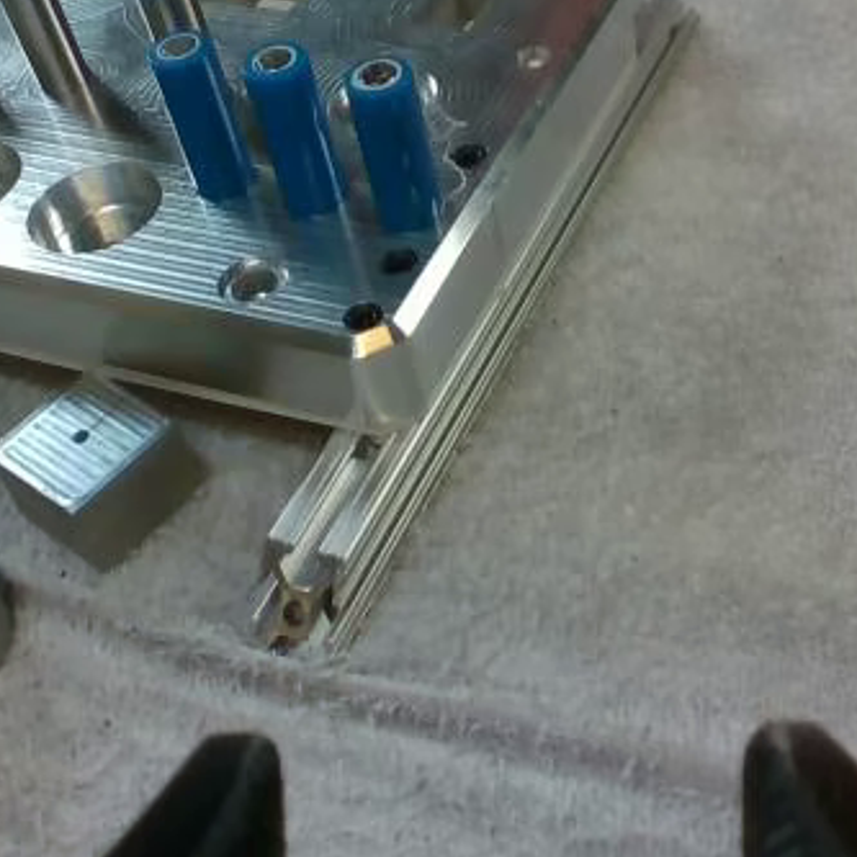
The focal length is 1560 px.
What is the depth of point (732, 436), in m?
0.43
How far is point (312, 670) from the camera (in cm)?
39.8
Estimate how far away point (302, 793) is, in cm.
37.9
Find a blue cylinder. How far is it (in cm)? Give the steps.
Pixel: (284, 91)
Opposite edges: (268, 44), (320, 211)
Apparent size = √((320 − 268)² + (211 − 44)²) = 175 px
Physical size ≈ 4.8 cm
Distance from the camera = focal length × physical size ÷ apparent size = 1560 × 4.8 ÷ 175 = 42.8 cm
